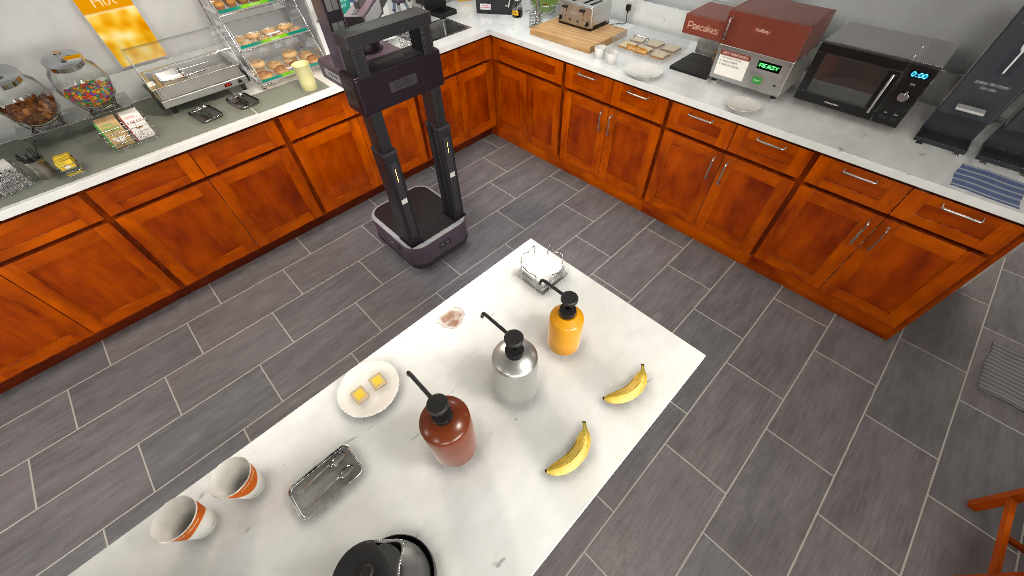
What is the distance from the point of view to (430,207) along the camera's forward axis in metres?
2.691

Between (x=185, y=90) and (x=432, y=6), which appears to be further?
(x=432, y=6)

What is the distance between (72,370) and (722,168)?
3.992 m

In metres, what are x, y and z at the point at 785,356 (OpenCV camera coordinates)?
(1.536, 0.385, 2.176)

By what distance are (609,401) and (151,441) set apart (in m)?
2.342

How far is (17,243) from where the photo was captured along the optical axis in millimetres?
1842

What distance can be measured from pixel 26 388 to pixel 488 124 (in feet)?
11.587

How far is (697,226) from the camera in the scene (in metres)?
2.668

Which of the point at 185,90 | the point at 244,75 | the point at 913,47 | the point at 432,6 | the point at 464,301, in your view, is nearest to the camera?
the point at 464,301

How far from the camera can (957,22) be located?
6.152 ft

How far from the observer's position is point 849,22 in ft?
6.809

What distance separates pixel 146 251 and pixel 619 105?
301.4cm

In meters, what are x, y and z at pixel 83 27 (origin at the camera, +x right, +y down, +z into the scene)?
(-2.318, -1.409, 2.097)

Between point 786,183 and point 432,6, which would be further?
point 432,6

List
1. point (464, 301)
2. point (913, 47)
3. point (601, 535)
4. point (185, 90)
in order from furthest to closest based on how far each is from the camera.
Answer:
point (185, 90), point (913, 47), point (601, 535), point (464, 301)

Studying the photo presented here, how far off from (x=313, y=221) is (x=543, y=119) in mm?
1975

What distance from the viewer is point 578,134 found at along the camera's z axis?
9.777 ft

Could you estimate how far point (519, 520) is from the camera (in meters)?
0.921

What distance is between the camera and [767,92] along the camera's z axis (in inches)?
84.68

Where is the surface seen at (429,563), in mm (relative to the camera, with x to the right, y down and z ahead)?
(-183, 611, 860)

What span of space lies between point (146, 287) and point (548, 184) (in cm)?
278.9

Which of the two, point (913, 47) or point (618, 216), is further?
point (618, 216)

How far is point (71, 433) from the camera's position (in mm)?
2016
